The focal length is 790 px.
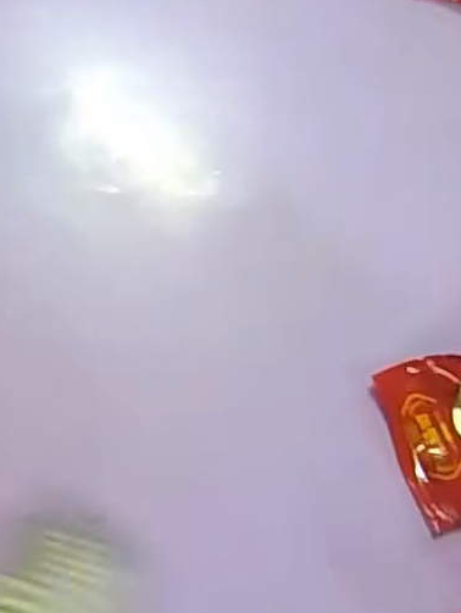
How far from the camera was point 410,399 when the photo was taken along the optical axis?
0.488 m

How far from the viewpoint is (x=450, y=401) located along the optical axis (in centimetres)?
48.7

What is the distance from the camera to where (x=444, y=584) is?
488 millimetres

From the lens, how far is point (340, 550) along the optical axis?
50.7cm

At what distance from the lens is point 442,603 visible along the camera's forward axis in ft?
1.593
